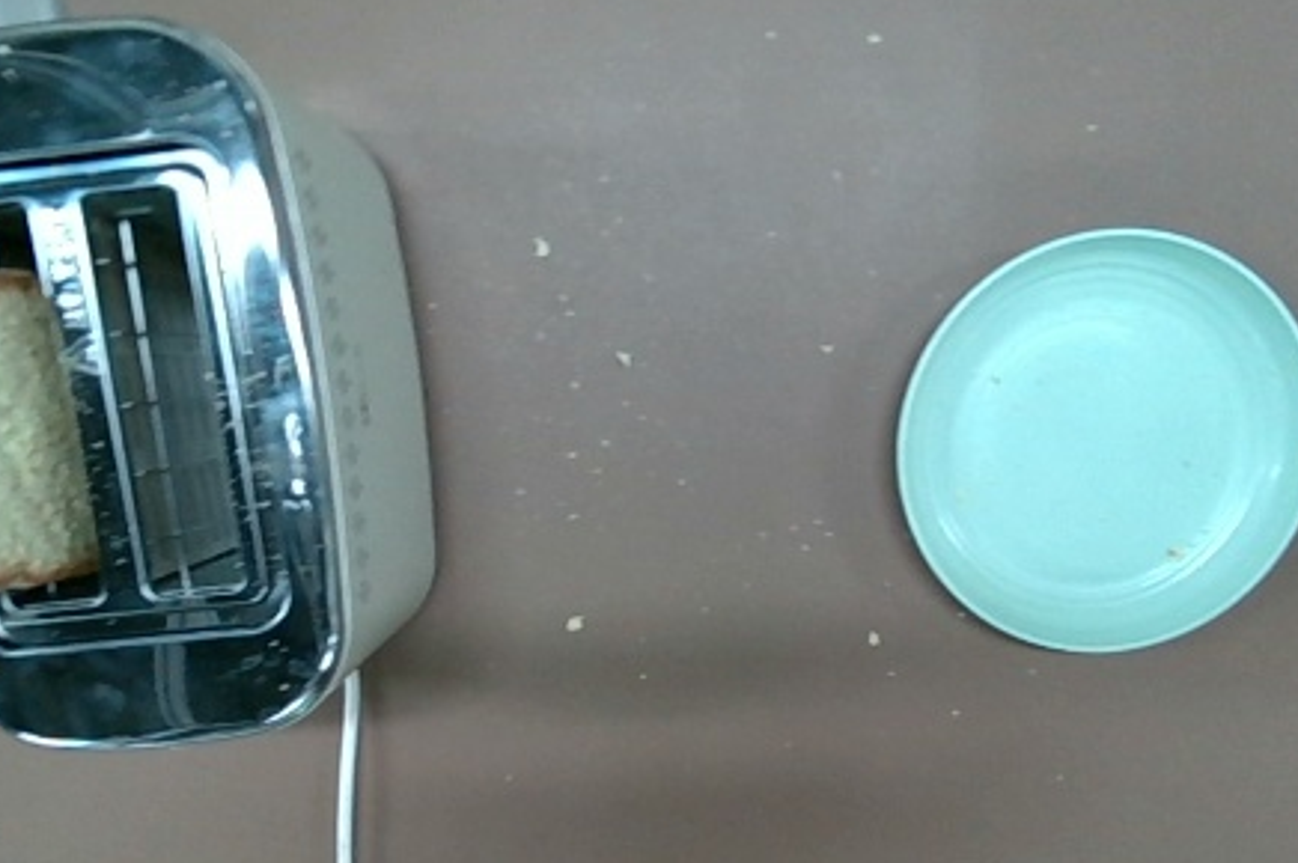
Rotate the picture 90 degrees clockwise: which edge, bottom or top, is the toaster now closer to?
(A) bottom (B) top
B

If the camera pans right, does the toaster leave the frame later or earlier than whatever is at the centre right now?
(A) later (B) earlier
B

